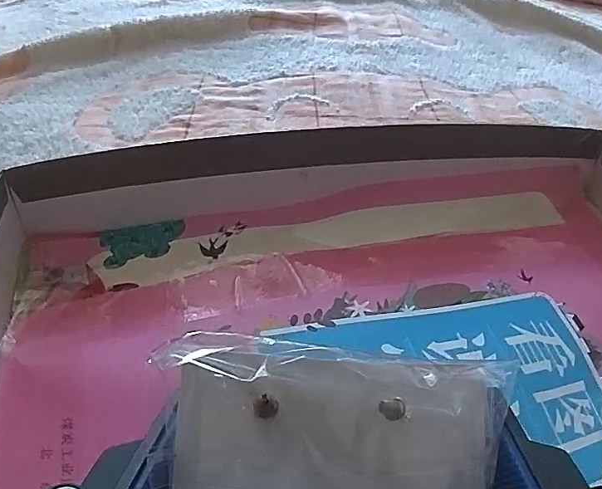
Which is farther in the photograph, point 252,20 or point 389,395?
point 252,20

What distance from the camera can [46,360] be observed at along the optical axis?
0.528 feet

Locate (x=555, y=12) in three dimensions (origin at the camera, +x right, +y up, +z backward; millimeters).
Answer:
(276, 262, -475)

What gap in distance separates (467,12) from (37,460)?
1.717 feet

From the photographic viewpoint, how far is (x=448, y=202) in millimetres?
234

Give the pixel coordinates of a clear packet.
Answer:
(335,477)

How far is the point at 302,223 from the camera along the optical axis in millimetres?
220

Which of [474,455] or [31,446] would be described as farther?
[31,446]

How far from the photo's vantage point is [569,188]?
0.812 ft

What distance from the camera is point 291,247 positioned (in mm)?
209

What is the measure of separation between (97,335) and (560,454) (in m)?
0.151

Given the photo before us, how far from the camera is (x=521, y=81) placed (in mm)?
369

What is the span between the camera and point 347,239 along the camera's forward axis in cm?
21.5

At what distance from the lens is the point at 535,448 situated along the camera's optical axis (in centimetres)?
8.6

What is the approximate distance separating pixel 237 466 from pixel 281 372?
21mm

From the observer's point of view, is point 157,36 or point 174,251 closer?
point 174,251

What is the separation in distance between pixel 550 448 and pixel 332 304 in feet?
0.355

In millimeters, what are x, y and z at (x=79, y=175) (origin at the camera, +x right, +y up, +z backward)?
(-92, 29, -198)
